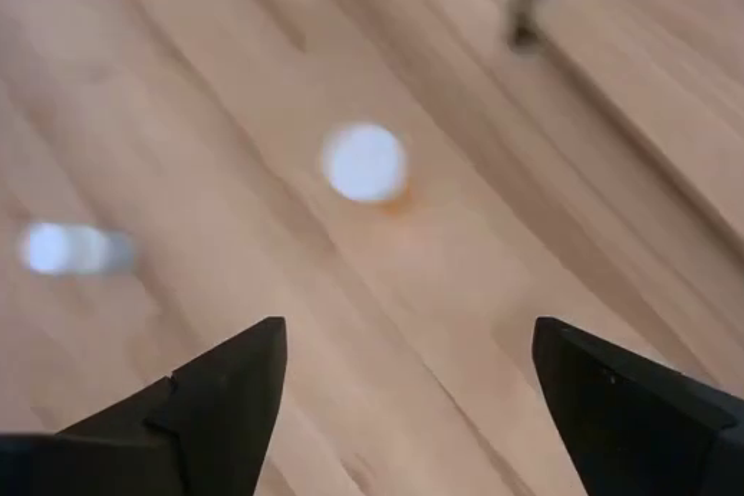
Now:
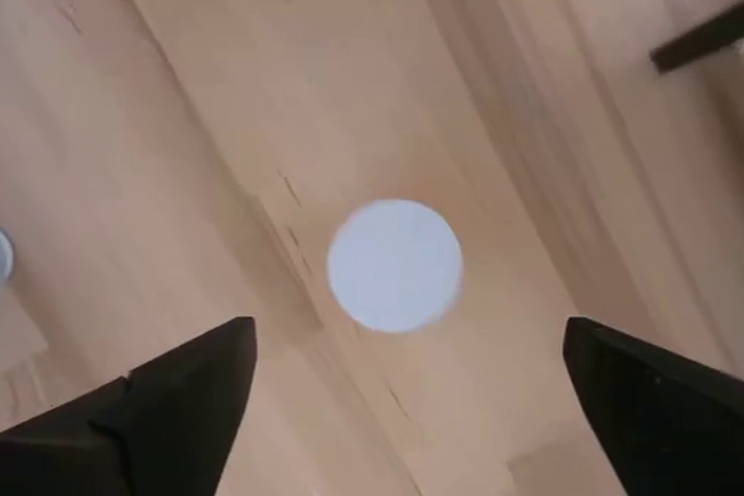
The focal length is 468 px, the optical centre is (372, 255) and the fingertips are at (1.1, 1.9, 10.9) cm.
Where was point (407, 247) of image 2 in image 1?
[371, 146]
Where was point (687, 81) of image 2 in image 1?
[539, 63]
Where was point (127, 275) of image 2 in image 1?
[211, 250]
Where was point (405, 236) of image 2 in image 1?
[369, 141]
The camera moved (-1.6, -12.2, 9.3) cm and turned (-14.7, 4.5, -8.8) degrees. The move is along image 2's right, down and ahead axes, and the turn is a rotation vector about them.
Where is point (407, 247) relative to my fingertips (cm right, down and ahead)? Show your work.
In image 1: (371, 146)
Lens distortion: small
With the camera's turn undone = (371, 146) rotated by (14.7, -4.5, 8.8) degrees = (360, 7)
Disparity in y = 7 - 247 = -240 px
Pixels from centre = 7 - 255 = -248 px
Depth = (focal length × move down - pixels from centre × move ahead) / disparity = (468 × (-12.2) - (-248) × 9.3) / (-240) = (-5709.6 - (-2306.4)) / (-240) = -3403.2 / (-240) = 14.2 cm
Right of the camera = (x - centre x) × depth / focal length = (407 - 372) × 14.2 / 468 = 1.1 cm
Down from the camera = (y - centre y) × depth / focal length = (247 - 255) × 14.2 / 468 = -0.2 cm
Offset = (right, down, depth) - fingertips = (1.1, -0.2, 14.2) - (1.1, 1.9, 10.9) = (0.0, -2.1, 3.3) cm
Between the fingers? no
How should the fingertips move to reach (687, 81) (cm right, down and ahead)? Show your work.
In image 1: (539, 63)
Lens distortion: small
With the camera's turn undone = (539, 63) rotated by (14.7, -4.5, 8.8) degrees = (560, -58)
Disparity in y = -58 - 81 = -139 px
Pixels from centre = -58 - 255 = -313 px
Depth = (focal length × move down - pixels from centre × move ahead) / disparity = (468 × (-12.2) - (-313) × 9.3) / (-139) = (-5709.6 - (-2910.9)) / (-139) = -2798.7 / (-139) = 20.1 cm
Right of the camera ≈ 13.7 cm
Down from the camera ≈ -7.6 cm
Offset = (right, down, depth) - fingertips = (13.7, -7.6, 20.1) - (1.1, 1.9, 10.9) = (12.6, -9.5, 9.2) cm
Between the fingers? no
